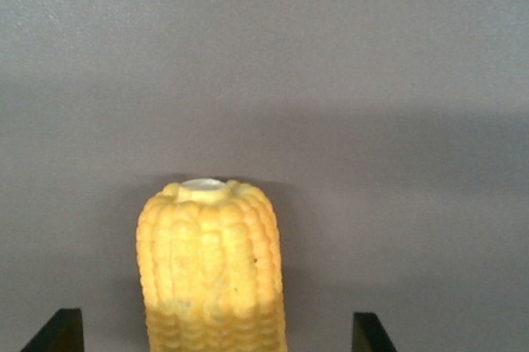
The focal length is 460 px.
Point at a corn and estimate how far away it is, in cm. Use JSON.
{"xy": [208, 248], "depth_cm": 13.9}
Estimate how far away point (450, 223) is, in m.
0.180
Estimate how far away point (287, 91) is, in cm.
17.3
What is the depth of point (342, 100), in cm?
17.2
